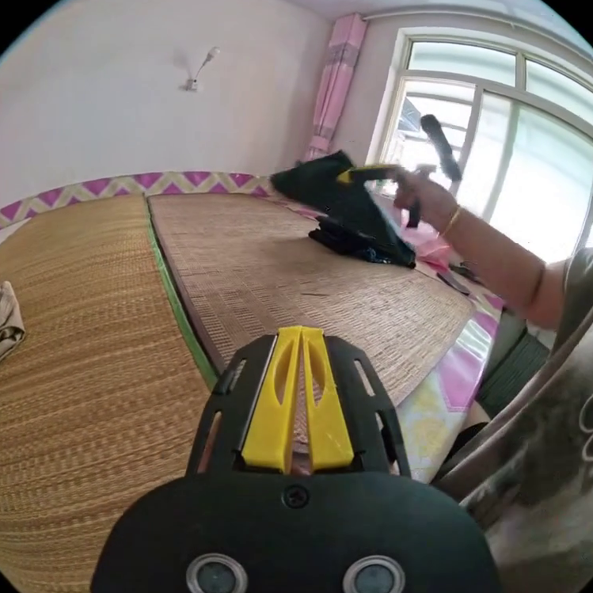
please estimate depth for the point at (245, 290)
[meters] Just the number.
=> 0.61
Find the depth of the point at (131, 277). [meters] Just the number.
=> 0.54
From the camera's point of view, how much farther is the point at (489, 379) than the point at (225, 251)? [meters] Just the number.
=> 0.63
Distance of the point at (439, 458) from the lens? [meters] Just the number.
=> 0.28
